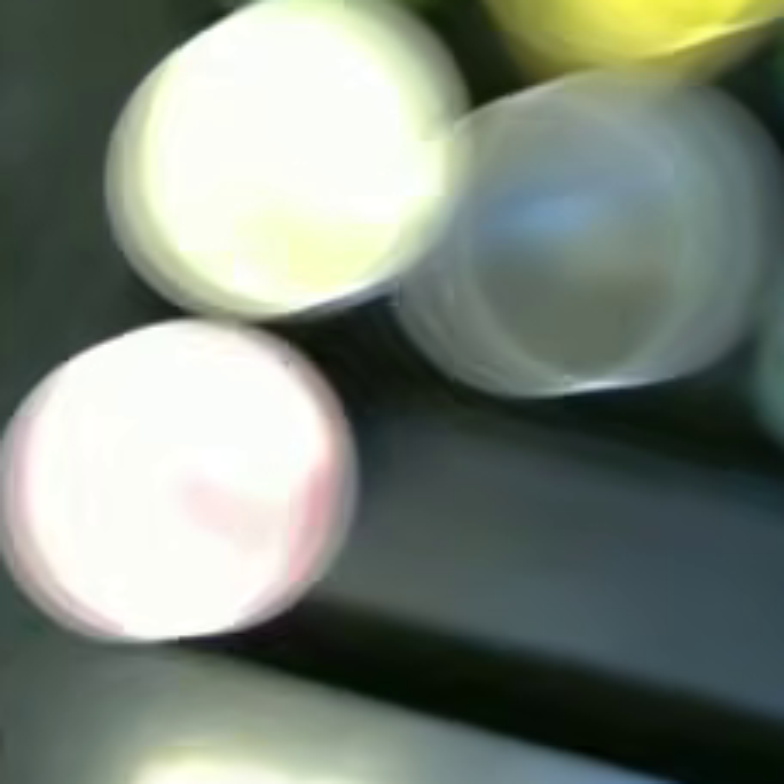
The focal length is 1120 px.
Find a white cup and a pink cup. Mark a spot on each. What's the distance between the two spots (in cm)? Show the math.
White cup: at (273, 149), depth ≈ 28.0 cm
Pink cup: at (173, 476), depth ≈ 25.4 cm
Gap across the image ≈ 8.2 cm
Depth gap = 28.0 − 25.4 = 2.6 cm
Distance = √(gap across the image² + depth gap²) = √(8.2² + 2.6²) = 8.6 cm
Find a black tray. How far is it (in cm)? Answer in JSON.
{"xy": [734, 630], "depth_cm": 34.2}
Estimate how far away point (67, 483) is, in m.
0.255
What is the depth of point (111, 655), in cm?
35.7
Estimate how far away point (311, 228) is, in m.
0.277
